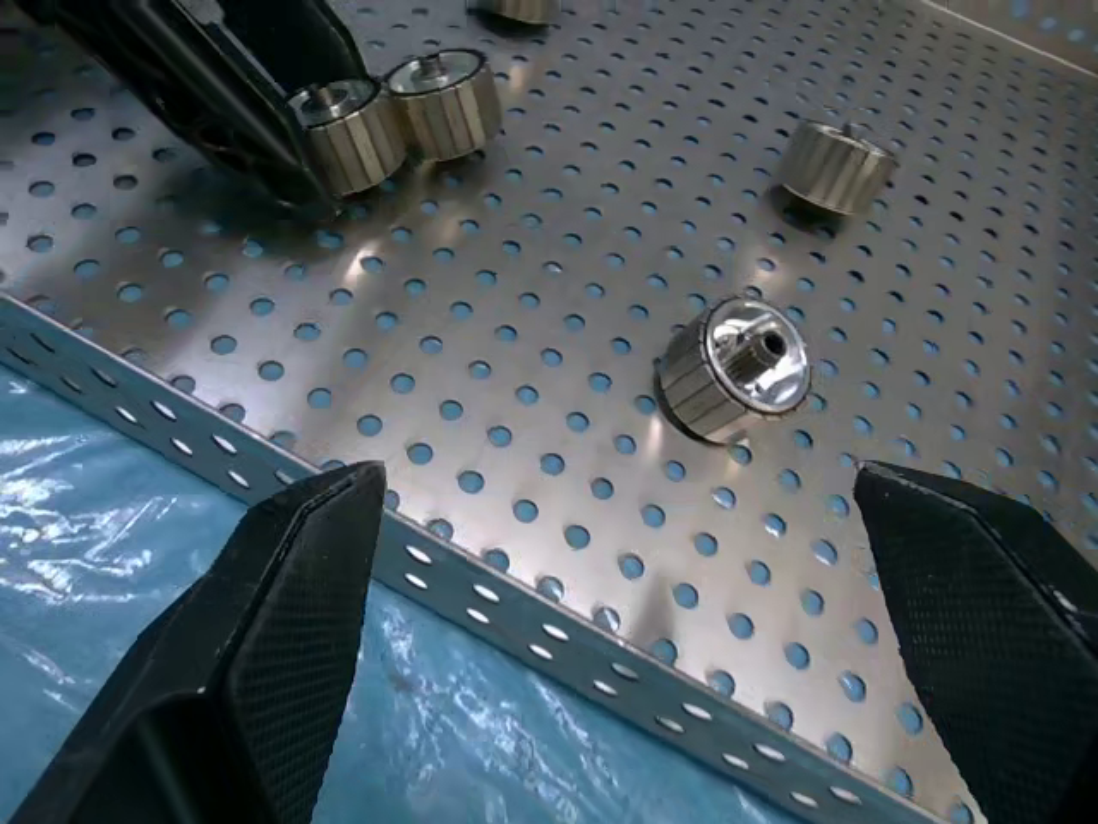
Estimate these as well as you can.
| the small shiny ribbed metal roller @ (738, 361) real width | 4.0 centimeters |
